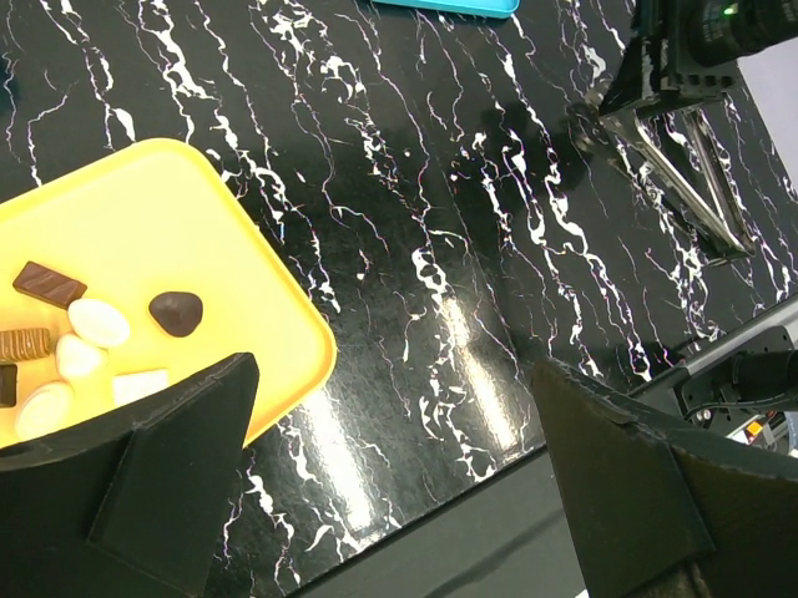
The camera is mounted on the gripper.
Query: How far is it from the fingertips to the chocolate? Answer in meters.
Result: 0.253
